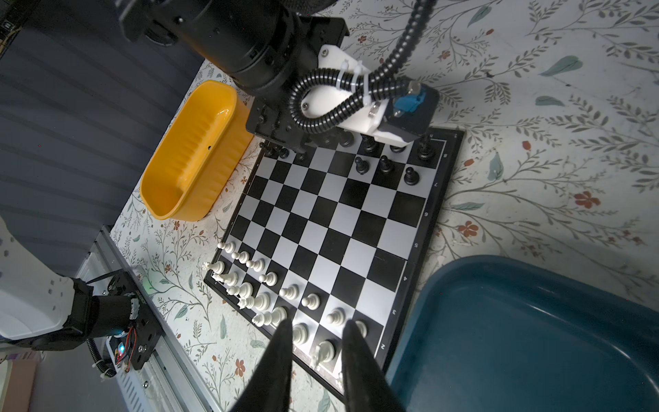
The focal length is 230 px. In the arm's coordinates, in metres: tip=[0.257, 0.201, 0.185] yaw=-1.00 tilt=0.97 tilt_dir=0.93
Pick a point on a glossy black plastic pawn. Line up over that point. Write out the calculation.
Glossy black plastic pawn: at (385, 163)
Spot straight below the gripper: (389, 317)
Error right in the picture ~ 0.019 m
Error up in the picture ~ 0.146 m
Picture right, in the arm's axes = (cos(yaw), sin(yaw)) = (cos(-1.00), sin(-1.00)) = (0.540, -0.841)
Picture up, in the arm's axes = (-sin(yaw), cos(yaw)) = (0.841, 0.540)
Move = error right * picture right + error up * picture up = 0.019 * (0.540, -0.841) + 0.146 * (0.841, 0.540) = (0.133, 0.063) m
Goal = tip + move = (0.257, 0.201) + (0.133, 0.063) = (0.390, 0.264) m
Length of the move = sqrt(0.133**2 + 0.063**2) = 0.147 m
Lined up already (within 0.02 m)? 0.147 >= 0.02, so no
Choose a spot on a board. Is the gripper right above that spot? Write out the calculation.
Board: at (337, 228)
Spot straight below the gripper: (389, 317)
Error right in the picture ~ -0.050 m
Error up in the picture ~ 0.091 m
Picture right, in the arm's axes = (cos(yaw), sin(yaw)) = (cos(-1.00), sin(-1.00)) = (0.540, -0.841)
Picture up, in the arm's axes = (-sin(yaw), cos(yaw)) = (0.841, 0.540)
Move = error right * picture right + error up * picture up = -0.050 * (0.540, -0.841) + 0.091 * (0.841, 0.540) = (0.050, 0.091) m
Goal = tip + move = (0.257, 0.201) + (0.050, 0.091) = (0.307, 0.292) m
Length of the move = sqrt(0.050**2 + 0.091**2) = 0.104 m
Lined up (within 0.02 m)? 0.104 >= 0.02, so no
